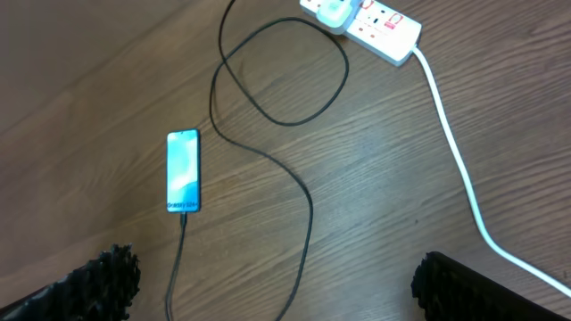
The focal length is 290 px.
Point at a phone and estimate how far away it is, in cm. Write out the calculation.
Location: (183, 141)
Edge pixels: (183, 130), (183, 211)
Apparent size = 211 - 130 = 81 px
Real size ≈ 15.7 cm
Depth = focal length · real size / apparent size = 290 · 15.7 / 81 = 56.2 cm
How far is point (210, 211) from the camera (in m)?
0.536
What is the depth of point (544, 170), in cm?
37.2
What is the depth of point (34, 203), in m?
0.711
